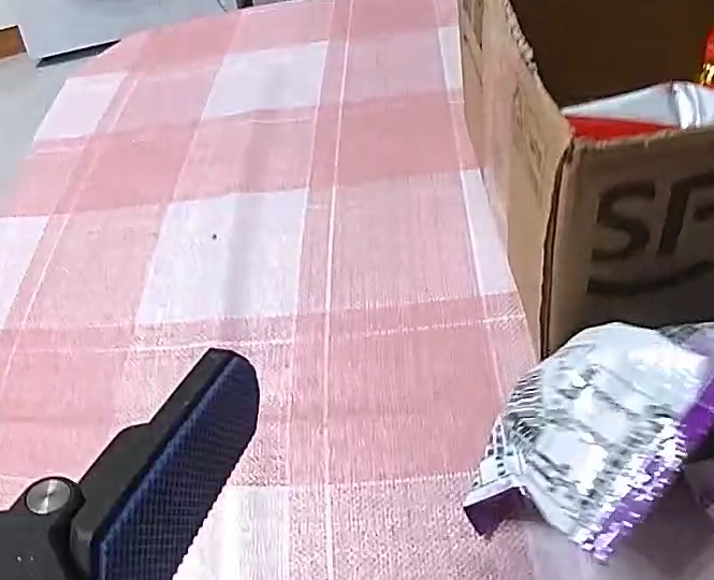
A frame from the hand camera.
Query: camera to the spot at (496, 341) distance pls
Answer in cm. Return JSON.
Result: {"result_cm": 31.2}
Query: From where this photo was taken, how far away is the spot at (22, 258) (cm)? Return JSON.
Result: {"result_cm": 41.4}
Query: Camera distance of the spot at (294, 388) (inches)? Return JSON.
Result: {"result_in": 12.5}
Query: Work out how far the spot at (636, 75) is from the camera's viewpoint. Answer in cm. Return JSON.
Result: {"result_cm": 33.9}
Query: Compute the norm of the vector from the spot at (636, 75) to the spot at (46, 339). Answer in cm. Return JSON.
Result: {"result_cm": 37.7}
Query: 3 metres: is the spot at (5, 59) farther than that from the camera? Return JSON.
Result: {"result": false}
